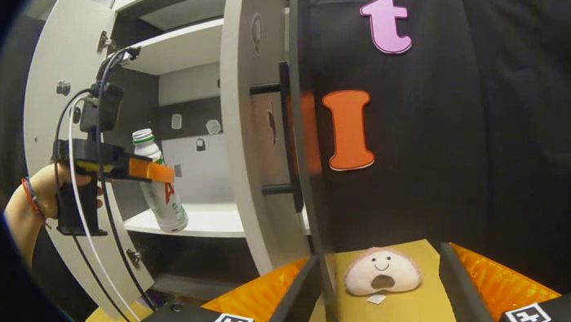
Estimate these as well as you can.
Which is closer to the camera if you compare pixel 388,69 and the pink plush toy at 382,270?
The pink plush toy at 382,270.
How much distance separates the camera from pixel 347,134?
37.2 inches.
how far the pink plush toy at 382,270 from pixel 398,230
15.2 inches.
